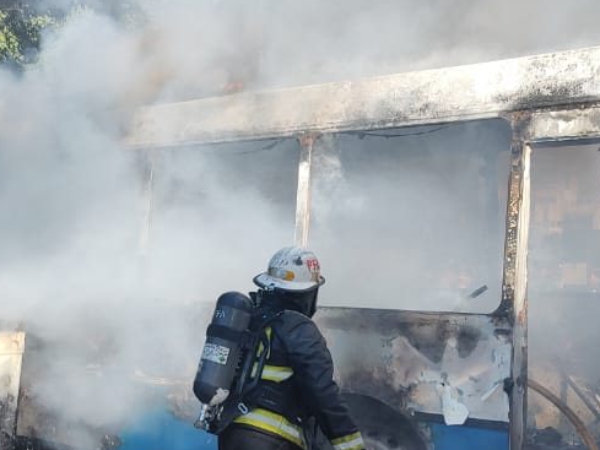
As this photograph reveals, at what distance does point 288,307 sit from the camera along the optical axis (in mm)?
4793

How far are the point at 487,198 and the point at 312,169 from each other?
43.8 inches

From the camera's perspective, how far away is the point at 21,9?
15867 millimetres

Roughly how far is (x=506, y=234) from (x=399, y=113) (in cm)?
105

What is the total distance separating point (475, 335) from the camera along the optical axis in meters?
5.87

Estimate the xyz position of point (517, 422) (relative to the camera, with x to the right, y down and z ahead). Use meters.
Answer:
(1.14, 1.06, 5.64)

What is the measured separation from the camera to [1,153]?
27.7ft

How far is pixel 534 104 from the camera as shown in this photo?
593cm

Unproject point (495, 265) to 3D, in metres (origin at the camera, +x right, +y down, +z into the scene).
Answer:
(1.11, 0.24, 6.17)

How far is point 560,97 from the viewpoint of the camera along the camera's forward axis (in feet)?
19.2

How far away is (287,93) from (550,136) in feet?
6.07

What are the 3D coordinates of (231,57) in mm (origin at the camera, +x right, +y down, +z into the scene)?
(-579, -1382, 8576)

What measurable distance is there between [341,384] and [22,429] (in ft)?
9.34

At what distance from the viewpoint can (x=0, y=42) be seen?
19.4 metres

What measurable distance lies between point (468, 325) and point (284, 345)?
1.68 m

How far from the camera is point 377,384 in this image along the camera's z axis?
6.23m

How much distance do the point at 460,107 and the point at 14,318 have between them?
3.64 metres

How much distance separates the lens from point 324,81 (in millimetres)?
7333
